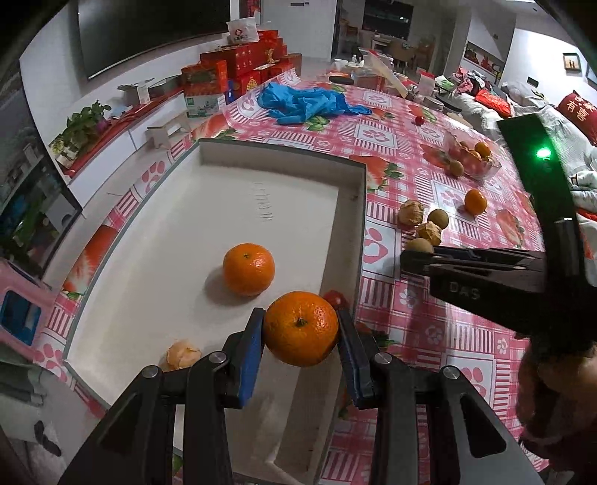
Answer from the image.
> What distance separates the spot at (419,264) from the camera in inches? Reply in plain English.
The spot at (419,264) lies at roughly 6.4 in from the camera.
> Please give distance of the spot at (143,87) from the spot at (485,293). [inches] Reply in plain English.
The spot at (485,293) lies at a distance from the spot at (143,87) of about 77.3 in.
> Please compute the straight-line distance between the spot at (159,320) and the spot at (266,296). [inches] Reply in plain English.
The distance of the spot at (159,320) from the spot at (266,296) is about 3.6 in.
> quick q: the spot at (159,320) under 12 in from the cam? (yes/no)
yes
> From the camera's point of view, is the spot at (333,207) or the spot at (266,296) farther away? Reply in plain English.
In terms of distance to the camera, between the spot at (266,296) and the spot at (333,207) the larger belongs to the spot at (333,207).
> How far does the spot at (143,87) lie from the point of view of this shot in inches? Reply in plain English.
In this image, the depth of the spot at (143,87) is roughly 40.2 in.
> What's the camera depth reading for the spot at (222,394) in inches? Reply in plain English.
The camera sees the spot at (222,394) at a depth of 2.5 in.
> distance camera the spot at (485,293)
[inches] Reply in plain English.
The spot at (485,293) is at a depth of 3.2 in.
